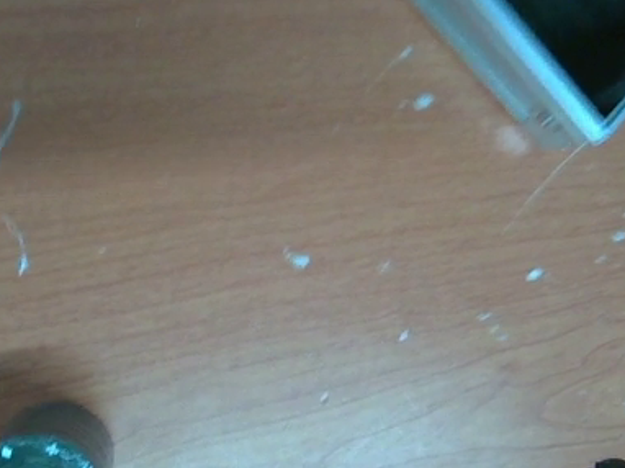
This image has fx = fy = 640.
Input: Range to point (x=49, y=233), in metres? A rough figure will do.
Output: 0.20 metres
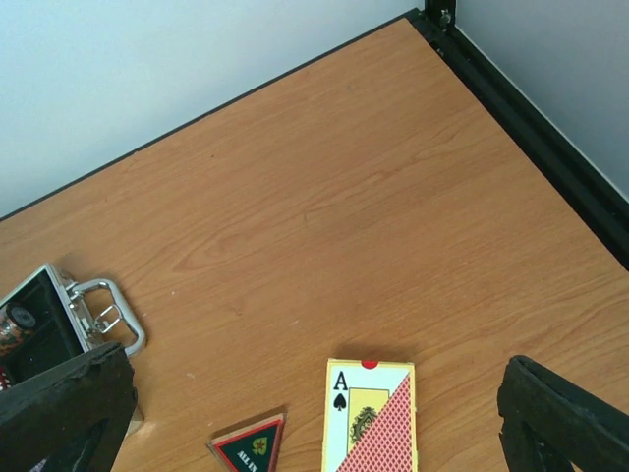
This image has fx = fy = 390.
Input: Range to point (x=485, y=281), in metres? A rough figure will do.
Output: 0.31 metres
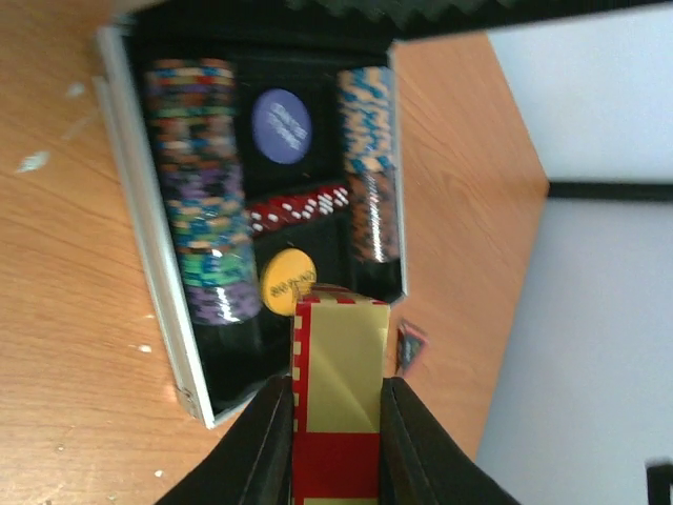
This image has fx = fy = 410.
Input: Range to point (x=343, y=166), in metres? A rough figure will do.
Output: 0.31 metres
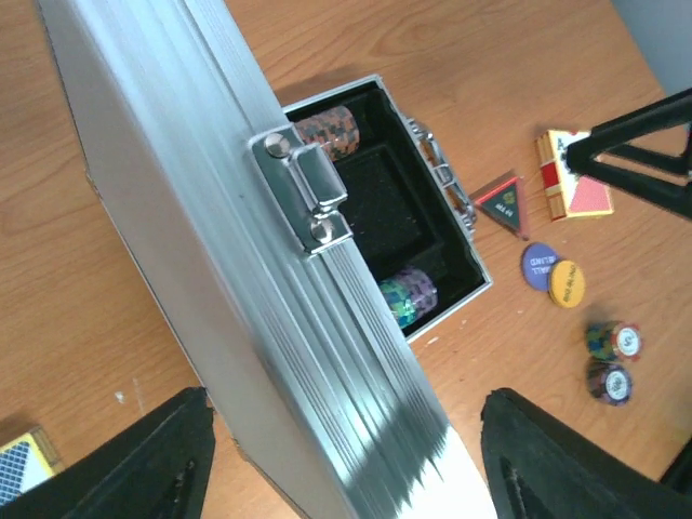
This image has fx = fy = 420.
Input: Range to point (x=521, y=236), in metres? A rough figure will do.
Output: 0.41 metres
